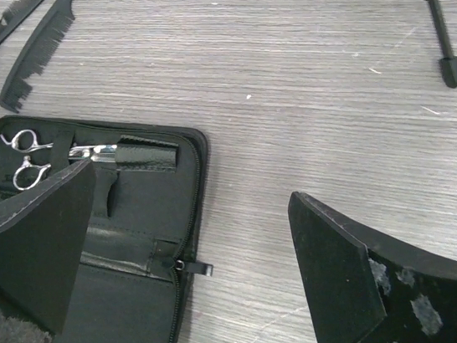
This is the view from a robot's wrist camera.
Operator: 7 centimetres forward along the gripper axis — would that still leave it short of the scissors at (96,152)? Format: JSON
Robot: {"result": true}
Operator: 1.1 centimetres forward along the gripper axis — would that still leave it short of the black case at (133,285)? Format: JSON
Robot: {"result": true}
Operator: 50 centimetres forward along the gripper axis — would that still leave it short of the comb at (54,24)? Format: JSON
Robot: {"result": false}
